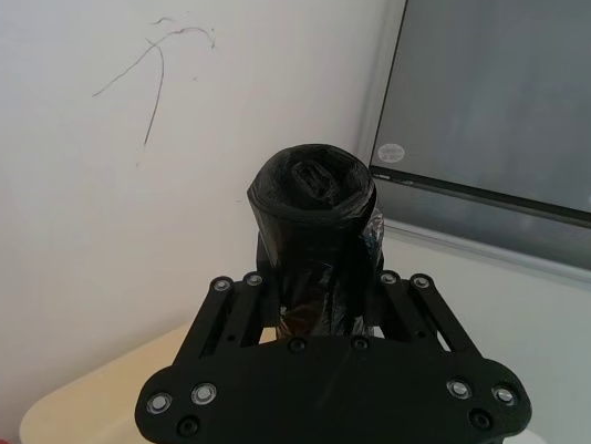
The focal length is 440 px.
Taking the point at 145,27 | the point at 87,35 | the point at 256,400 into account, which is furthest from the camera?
the point at 145,27

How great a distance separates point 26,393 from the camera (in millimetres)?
436

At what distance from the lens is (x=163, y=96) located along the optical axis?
19.11 inches

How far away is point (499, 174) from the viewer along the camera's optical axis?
1.148 m

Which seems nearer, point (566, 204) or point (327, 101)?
point (327, 101)

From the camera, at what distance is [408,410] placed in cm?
9.8

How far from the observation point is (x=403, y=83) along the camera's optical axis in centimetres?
118.7

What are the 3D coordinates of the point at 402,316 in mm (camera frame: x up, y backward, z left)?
(-31, -142, -35)

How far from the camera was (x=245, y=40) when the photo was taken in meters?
0.588

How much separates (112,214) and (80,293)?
9.1 centimetres

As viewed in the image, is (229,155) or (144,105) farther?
(229,155)

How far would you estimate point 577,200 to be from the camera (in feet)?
3.592

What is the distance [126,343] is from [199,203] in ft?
0.671

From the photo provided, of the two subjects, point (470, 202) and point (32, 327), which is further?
point (470, 202)

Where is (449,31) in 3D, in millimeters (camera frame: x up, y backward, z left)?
(500, -1115, -406)

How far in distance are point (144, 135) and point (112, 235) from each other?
0.116 meters

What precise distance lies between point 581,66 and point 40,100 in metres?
1.160

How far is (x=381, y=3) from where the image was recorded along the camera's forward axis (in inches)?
41.59

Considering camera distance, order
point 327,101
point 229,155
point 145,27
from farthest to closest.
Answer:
point 327,101, point 229,155, point 145,27

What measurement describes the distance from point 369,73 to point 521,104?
40.0 cm

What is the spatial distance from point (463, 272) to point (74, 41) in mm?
885

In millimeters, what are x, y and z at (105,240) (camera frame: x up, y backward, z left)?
(-20, -481, 208)

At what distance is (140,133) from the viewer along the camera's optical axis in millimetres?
473
